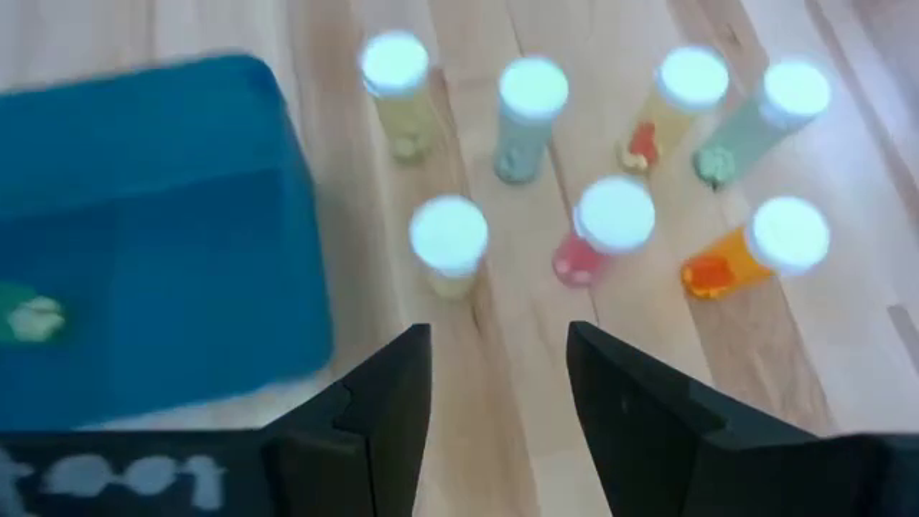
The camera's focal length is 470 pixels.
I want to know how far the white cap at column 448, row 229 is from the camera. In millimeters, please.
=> 164 mm
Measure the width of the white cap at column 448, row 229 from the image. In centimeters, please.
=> 2.7 cm
